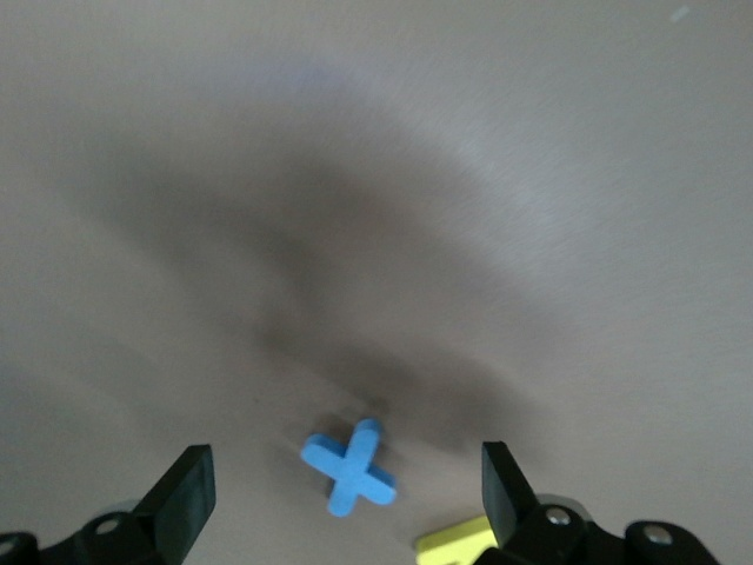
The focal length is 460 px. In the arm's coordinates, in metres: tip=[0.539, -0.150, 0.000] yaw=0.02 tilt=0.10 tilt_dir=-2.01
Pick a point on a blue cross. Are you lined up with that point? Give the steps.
Blue cross: at (350, 472)
Where the gripper would land: (350, 445)
Gap right in the image: about 0.000 m
Gap up in the image: about -0.011 m
Image right, in the arm's axes = (cos(yaw), sin(yaw)) = (cos(0.02), sin(0.02)) = (1.000, 0.020)
Image up, in the arm's axes = (-sin(yaw), cos(yaw)) = (-0.020, 1.000)
Move = gap right * image right + gap up * image up = 0.000 * (1.000, 0.020) + (-0.011) * (-0.020, 1.000) = (0.000, -0.011) m
Target = tip + move = (0.539, -0.150) + (0.000, -0.011) = (0.539, -0.161) m
Length of the move = sqrt(0.000^2 + (-0.011)^2) = 0.011 m
Lined up (within 0.02 m)? 0.011 < 0.02, so yes
